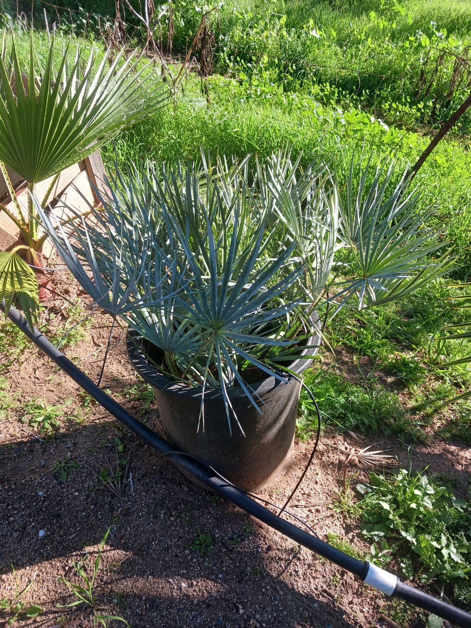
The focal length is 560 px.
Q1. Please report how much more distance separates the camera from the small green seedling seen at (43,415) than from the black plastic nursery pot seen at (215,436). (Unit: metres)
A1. 0.33 m

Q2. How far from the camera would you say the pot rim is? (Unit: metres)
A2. 1.08 m

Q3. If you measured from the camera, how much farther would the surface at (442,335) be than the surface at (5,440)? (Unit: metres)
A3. 0.30 m

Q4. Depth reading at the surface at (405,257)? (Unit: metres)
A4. 1.10 m

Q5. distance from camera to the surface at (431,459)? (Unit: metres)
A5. 1.44 m

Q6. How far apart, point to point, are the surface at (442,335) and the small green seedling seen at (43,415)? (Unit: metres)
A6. 1.20 m

